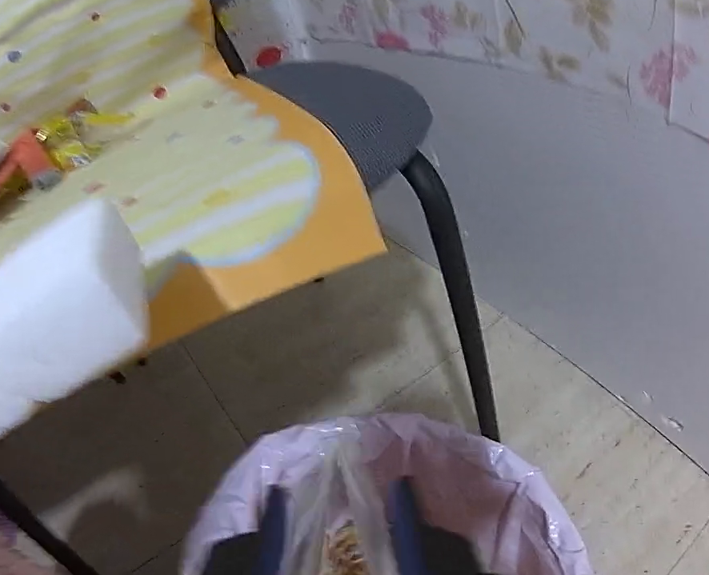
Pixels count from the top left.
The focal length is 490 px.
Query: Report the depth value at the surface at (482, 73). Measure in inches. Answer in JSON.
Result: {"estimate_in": 22.0}
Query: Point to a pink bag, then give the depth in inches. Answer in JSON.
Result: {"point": [546, 521], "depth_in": 10.8}
